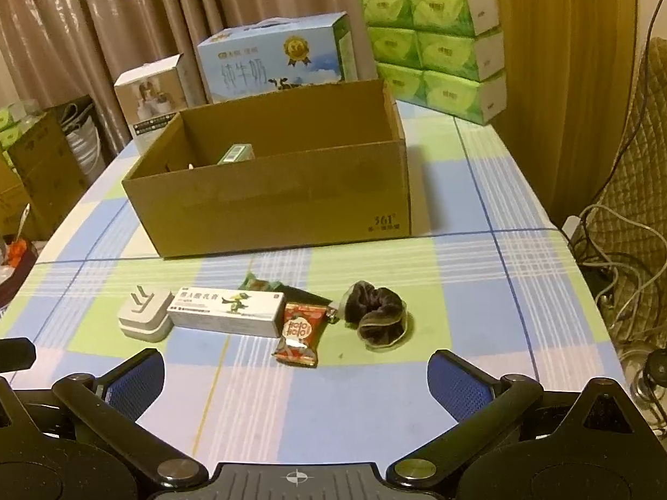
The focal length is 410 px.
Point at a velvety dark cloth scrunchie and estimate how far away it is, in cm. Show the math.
Pixel: (377, 310)
Opposite edges: (351, 286), (400, 339)
Span in pixels = √((400 − 351)² + (339 − 286)²) = 72 px
Real span ≈ 6.7 cm
Depth = focal length × real span / span in pixels = 410 × 6.7 / 72 = 38.2 cm
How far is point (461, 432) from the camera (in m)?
0.07
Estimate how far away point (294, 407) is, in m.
0.33
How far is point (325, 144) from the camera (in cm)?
62.0
